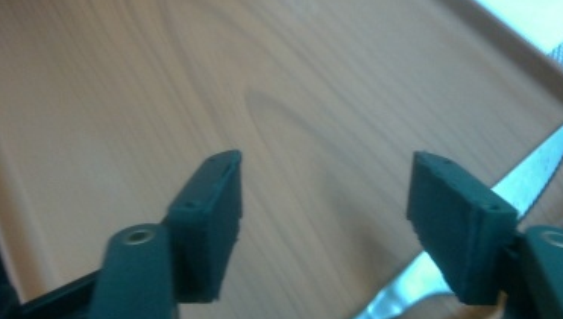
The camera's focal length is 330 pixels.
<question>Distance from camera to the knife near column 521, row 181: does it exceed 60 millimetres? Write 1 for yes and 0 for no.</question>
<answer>1</answer>
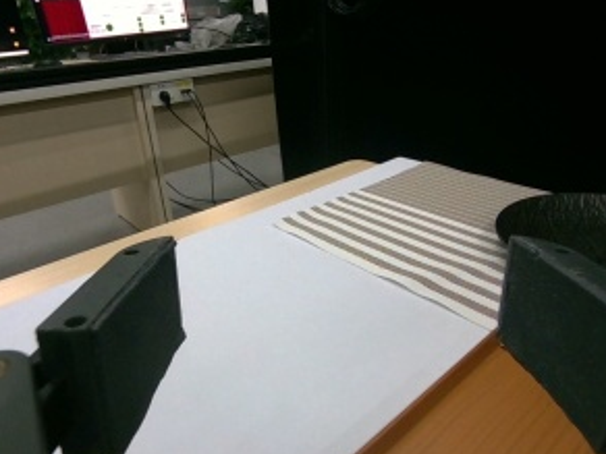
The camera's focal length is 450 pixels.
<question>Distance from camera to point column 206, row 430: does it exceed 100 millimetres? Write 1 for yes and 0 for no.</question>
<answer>1</answer>
